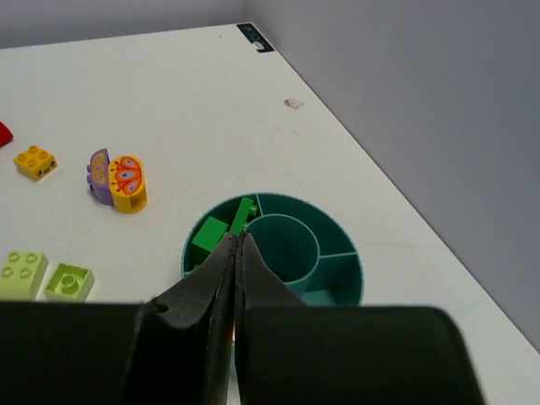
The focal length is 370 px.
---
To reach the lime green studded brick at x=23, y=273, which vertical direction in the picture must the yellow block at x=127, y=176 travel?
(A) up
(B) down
(B) down
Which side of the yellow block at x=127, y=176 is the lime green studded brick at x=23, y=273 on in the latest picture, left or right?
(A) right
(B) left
(B) left
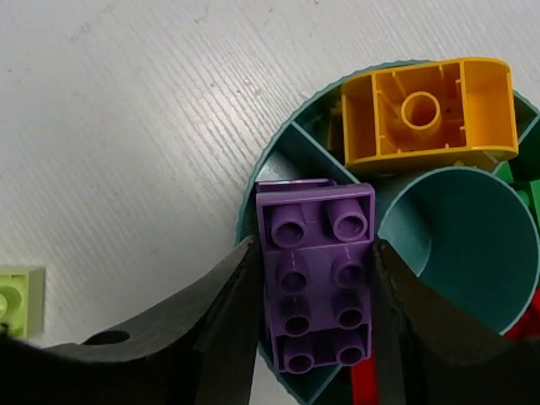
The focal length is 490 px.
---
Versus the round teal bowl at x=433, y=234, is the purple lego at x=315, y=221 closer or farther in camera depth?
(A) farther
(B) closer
(B) closer
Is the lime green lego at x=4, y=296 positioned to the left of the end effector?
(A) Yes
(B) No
(A) Yes
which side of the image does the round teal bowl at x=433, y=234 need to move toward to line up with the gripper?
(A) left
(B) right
(A) left
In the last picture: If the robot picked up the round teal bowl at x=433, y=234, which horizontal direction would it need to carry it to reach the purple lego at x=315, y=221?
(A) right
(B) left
(B) left
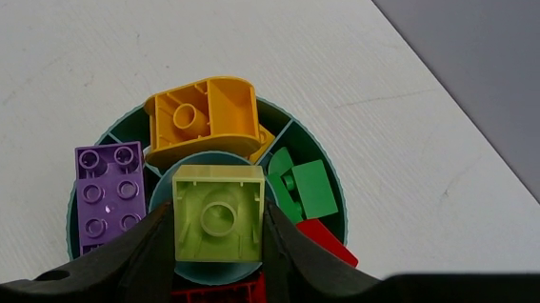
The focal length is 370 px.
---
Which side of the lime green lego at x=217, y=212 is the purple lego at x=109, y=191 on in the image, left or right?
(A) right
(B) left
(B) left
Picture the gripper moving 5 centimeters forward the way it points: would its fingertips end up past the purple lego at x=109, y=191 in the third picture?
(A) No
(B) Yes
(B) Yes
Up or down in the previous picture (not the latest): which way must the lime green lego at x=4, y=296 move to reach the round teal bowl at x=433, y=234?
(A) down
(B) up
(B) up
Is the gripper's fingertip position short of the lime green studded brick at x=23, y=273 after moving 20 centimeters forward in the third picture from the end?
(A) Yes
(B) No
(B) No
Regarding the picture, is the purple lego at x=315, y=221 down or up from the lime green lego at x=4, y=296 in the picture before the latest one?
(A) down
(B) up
(B) up
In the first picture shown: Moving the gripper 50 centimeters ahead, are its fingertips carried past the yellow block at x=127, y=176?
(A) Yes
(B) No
(A) Yes
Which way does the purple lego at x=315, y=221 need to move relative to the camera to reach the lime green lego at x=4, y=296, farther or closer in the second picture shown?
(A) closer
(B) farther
(B) farther
